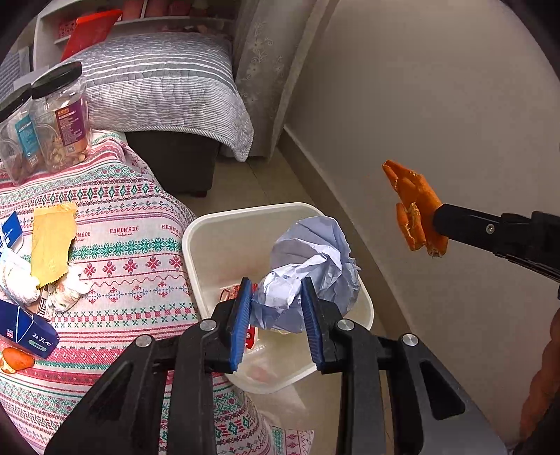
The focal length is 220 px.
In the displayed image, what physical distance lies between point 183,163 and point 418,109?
573 mm

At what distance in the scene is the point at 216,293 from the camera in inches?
17.03

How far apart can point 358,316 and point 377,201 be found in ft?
1.199

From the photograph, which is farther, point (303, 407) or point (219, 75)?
point (303, 407)

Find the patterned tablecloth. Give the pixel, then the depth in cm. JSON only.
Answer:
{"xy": [133, 251], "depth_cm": 20.9}

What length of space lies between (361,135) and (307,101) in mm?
268

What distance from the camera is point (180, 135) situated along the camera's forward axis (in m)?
0.370

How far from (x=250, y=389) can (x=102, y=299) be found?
7.20 inches

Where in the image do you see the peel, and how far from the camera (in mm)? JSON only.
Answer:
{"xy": [416, 202], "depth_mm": 111}

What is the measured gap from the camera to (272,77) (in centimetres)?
46.9

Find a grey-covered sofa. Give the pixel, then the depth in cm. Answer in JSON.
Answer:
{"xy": [158, 87], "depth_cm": 27.1}

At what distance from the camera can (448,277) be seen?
39.2 centimetres

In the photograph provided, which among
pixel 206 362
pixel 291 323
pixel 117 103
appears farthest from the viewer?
pixel 117 103

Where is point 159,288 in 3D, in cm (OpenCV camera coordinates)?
(-12.4, 6.1, 20.0)

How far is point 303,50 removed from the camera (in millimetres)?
409

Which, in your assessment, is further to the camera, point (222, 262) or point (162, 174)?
point (162, 174)

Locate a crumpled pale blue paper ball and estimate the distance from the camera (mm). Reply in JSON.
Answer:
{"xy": [315, 251], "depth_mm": 130}

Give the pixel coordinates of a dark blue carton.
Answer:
(25, 329)

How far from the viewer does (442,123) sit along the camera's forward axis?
0.324 metres

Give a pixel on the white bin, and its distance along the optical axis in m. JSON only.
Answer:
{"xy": [245, 212], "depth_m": 0.289}

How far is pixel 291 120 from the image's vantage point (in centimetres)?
76.8

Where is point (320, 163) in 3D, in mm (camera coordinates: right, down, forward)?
(151, -233, 702)

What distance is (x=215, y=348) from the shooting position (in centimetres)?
7.0
